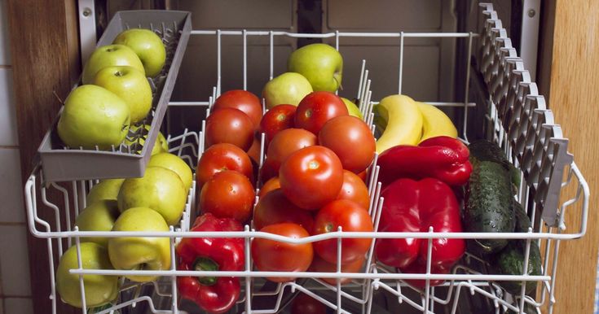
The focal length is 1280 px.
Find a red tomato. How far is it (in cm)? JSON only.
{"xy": [311, 176], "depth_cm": 119.8}
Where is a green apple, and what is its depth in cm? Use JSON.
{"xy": [140, 245], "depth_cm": 118.1}
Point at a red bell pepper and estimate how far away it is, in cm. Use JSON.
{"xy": [420, 218], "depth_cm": 128.8}
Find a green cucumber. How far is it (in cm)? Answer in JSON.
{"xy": [489, 203], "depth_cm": 125.0}
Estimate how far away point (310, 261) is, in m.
1.20
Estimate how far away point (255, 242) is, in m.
1.19
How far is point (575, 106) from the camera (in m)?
1.37
